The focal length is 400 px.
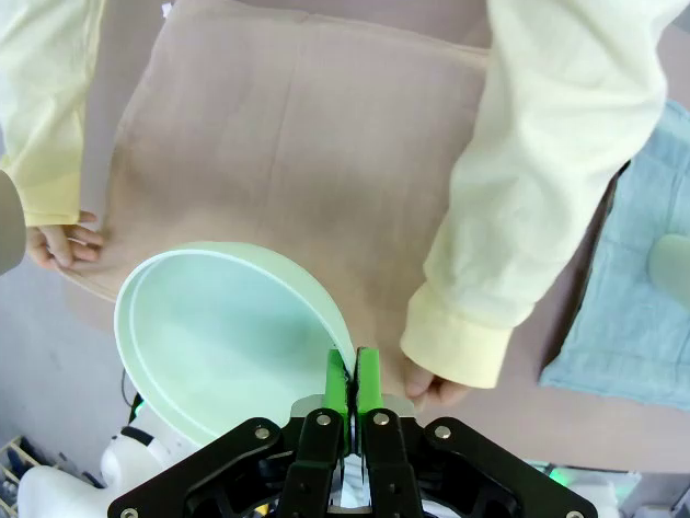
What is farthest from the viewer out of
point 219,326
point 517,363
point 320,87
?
point 517,363

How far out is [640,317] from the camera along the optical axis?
37.6 cm

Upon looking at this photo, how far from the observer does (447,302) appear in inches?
10.68

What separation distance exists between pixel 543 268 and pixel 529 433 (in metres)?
0.332

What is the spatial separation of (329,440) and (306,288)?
0.165 feet

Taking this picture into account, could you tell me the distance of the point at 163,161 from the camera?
436mm

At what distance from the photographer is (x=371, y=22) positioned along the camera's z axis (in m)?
0.365

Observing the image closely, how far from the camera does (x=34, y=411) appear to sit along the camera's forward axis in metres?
1.978

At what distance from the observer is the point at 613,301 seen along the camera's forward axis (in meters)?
0.378

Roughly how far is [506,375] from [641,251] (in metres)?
0.216

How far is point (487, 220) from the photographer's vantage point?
23.1 centimetres

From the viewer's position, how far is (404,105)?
0.379 meters

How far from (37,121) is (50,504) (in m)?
0.473

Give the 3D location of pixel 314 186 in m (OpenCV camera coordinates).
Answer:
(-0.032, -0.076, 0.414)

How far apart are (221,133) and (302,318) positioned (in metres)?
0.330

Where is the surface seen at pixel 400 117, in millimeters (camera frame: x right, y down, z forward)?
(56, -143, 382)

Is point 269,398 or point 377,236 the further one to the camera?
point 377,236

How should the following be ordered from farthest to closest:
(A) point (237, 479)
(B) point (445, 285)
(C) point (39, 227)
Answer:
(C) point (39, 227) → (B) point (445, 285) → (A) point (237, 479)

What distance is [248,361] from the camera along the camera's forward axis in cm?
17.4

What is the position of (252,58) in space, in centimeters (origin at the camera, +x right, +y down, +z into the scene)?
(-10.1, -22.0, 39.0)

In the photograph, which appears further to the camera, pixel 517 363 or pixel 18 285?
pixel 18 285

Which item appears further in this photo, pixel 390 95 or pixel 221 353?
pixel 390 95

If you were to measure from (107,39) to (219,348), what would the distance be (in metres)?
0.499
